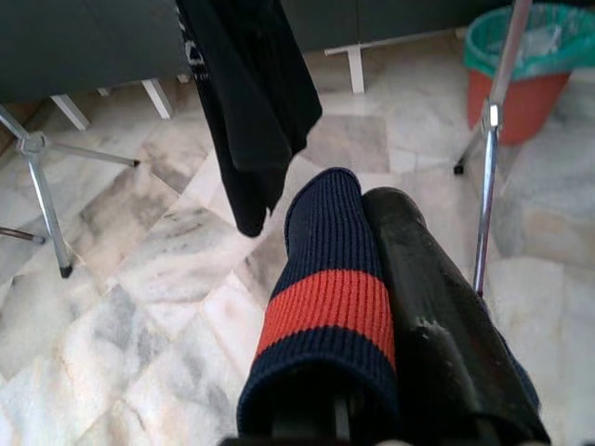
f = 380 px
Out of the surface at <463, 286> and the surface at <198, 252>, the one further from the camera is the surface at <198, 252>.
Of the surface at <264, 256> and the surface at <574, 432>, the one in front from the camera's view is the surface at <574, 432>.
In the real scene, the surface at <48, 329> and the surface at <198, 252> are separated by 44.3 cm, point to point.
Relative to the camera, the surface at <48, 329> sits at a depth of 100.2 cm.
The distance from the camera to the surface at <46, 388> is 90.3 cm.
